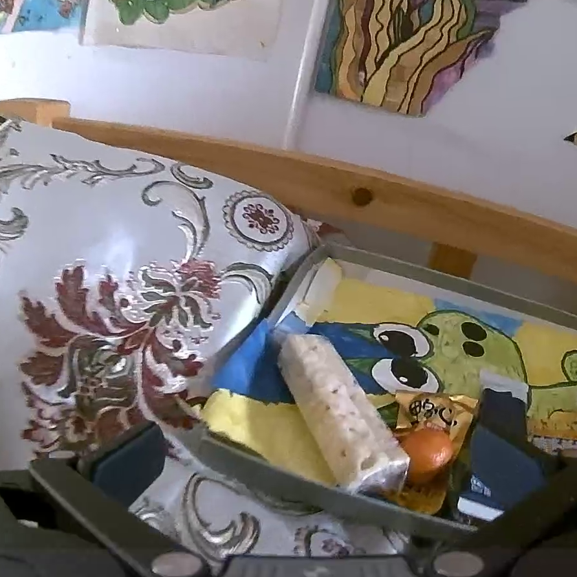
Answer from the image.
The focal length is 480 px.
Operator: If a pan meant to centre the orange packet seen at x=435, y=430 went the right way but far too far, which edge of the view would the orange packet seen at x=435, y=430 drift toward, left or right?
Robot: Left.
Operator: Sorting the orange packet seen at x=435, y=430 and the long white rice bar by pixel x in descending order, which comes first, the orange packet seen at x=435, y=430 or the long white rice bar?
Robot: The orange packet.
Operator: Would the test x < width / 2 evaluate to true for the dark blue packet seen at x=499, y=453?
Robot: No.
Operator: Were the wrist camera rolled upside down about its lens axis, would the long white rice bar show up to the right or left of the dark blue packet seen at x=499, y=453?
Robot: Right.
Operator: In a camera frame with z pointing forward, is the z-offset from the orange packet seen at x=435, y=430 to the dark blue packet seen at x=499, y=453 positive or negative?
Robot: Negative.
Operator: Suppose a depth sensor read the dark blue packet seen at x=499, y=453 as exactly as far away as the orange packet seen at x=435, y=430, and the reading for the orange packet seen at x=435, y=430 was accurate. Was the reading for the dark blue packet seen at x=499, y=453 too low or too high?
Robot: Too high.
